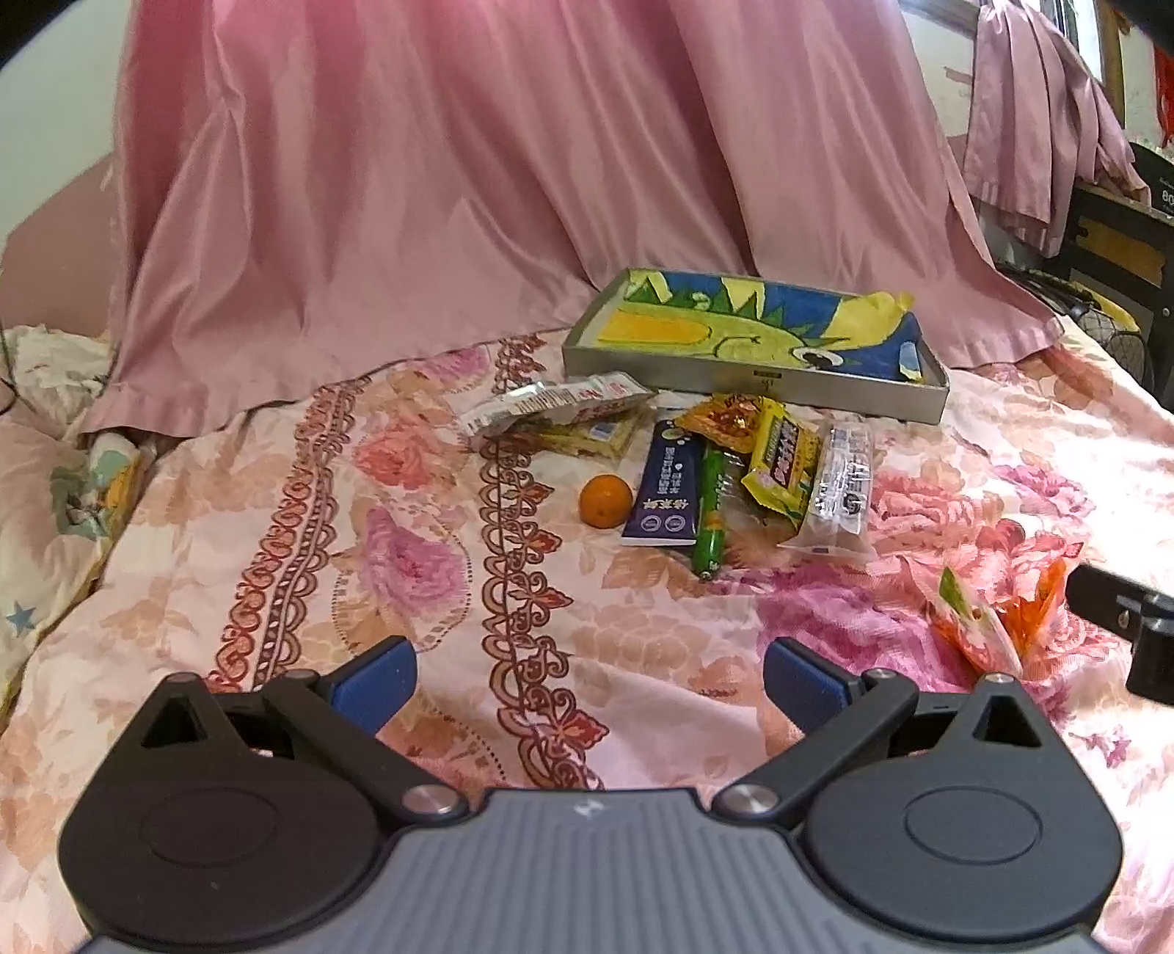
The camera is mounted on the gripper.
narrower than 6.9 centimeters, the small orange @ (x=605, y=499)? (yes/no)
Yes.
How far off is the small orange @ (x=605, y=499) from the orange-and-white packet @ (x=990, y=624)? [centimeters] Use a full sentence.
Between the orange-and-white packet @ (x=990, y=624) and the small orange @ (x=605, y=499), the distance is 23.7 centimeters.
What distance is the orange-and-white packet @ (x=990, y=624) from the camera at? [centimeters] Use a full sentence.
The distance between the lens and the orange-and-white packet @ (x=990, y=624) is 22.3 centimeters.
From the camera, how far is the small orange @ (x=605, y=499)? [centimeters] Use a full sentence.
Measured from the camera, the small orange @ (x=605, y=499) is 33.5 centimeters away.
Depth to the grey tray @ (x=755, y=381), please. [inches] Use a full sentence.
The grey tray @ (x=755, y=381) appears at a camera distance of 17.1 inches.
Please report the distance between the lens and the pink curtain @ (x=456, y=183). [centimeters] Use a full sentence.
Seen from the camera, the pink curtain @ (x=456, y=183) lies at a depth of 59.0 centimeters.
